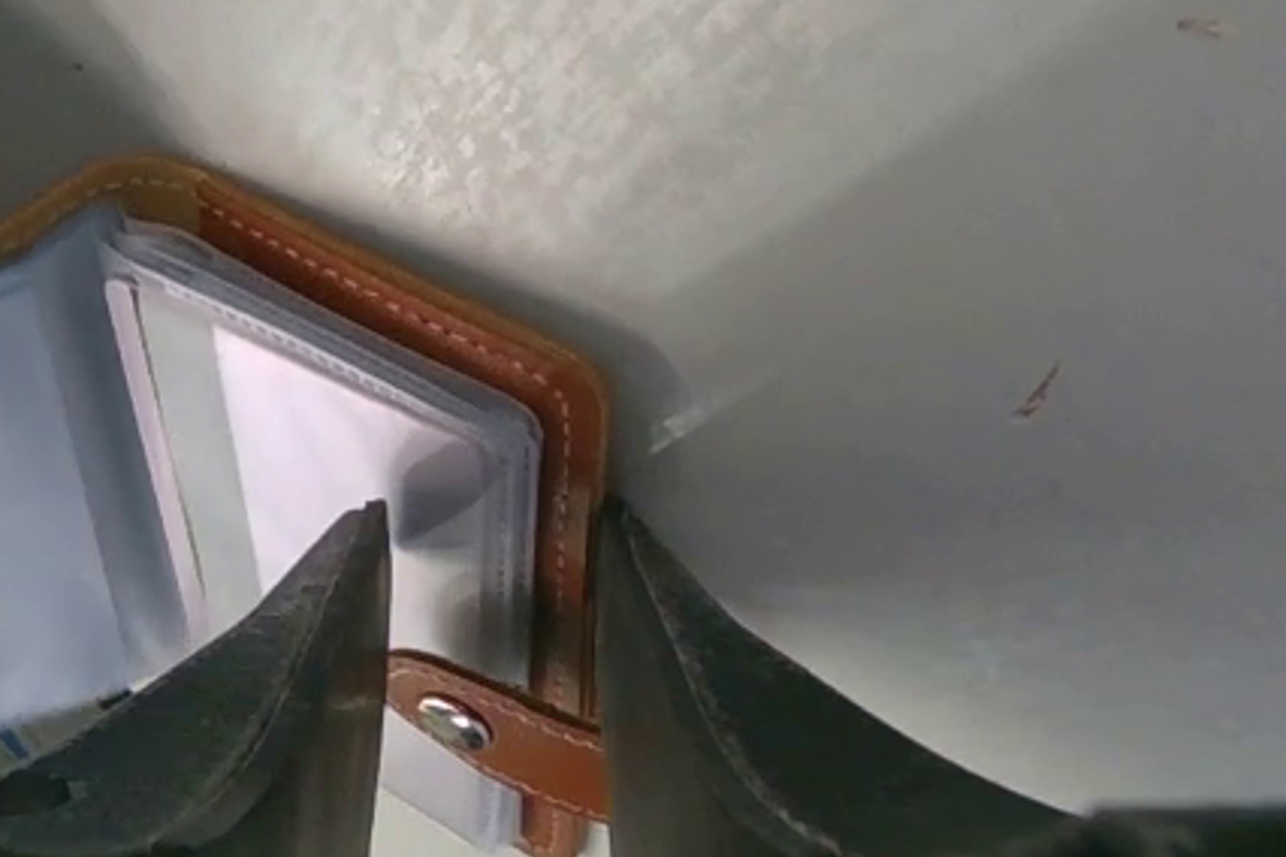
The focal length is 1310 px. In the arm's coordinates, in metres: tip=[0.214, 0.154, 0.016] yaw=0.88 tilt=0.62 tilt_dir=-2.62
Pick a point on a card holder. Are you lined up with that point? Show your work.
Card holder: at (167, 191)
Where the gripper would land if lowered straight down: (489, 534)
Gap right in the picture ~ -0.049 m
Gap up in the picture ~ 0.027 m
Picture right, in the arm's axes = (cos(yaw), sin(yaw)) = (cos(0.88), sin(0.88)) = (0.637, 0.771)
Picture up, in the arm's axes = (-sin(yaw), cos(yaw)) = (-0.771, 0.637)
Move = gap right * picture right + gap up * picture up = -0.049 * (0.637, 0.771) + 0.027 * (-0.771, 0.637) = (-0.052, -0.021) m
New position = tip + move = (0.214, 0.154) + (-0.052, -0.021) = (0.162, 0.133) m
Length of the move = sqrt((-0.052)**2 + (-0.021)**2) = 0.056 m
Lined up (within 0.02 m)? 0.056 >= 0.02, so no
